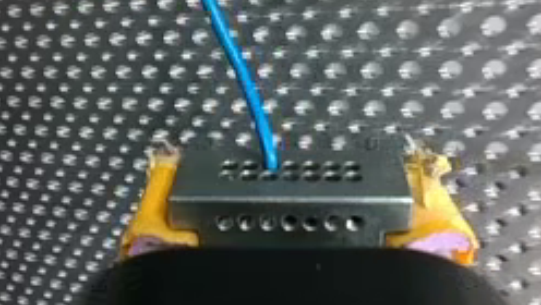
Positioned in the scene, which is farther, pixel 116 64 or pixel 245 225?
pixel 116 64

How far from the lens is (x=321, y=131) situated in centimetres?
35.4

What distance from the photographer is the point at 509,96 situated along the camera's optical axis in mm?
303

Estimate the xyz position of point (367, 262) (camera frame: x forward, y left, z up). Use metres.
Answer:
(0.087, -0.013, -0.015)

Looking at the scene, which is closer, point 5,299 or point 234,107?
point 234,107

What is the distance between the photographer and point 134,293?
0.083 metres

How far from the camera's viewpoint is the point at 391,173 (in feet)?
0.382

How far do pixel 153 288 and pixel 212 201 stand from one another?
0.030 metres

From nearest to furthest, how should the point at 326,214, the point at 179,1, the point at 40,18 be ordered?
the point at 326,214 → the point at 179,1 → the point at 40,18

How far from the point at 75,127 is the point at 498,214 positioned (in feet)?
0.899

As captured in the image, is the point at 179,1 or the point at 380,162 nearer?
the point at 380,162

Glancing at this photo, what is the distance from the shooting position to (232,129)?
382mm

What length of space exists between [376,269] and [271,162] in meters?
0.040

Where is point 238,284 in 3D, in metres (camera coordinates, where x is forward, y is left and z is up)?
(0.083, 0.004, -0.017)

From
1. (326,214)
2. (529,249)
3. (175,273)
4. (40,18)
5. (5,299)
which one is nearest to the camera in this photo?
(175,273)

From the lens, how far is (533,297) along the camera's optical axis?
12.85 inches

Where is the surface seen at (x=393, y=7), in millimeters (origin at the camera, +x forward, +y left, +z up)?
(316, -60, 70)

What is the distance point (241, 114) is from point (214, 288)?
0.295 metres

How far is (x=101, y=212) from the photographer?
1.488ft

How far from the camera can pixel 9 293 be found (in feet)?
1.730

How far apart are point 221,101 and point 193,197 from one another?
271 millimetres

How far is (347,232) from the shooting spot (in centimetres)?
11.2
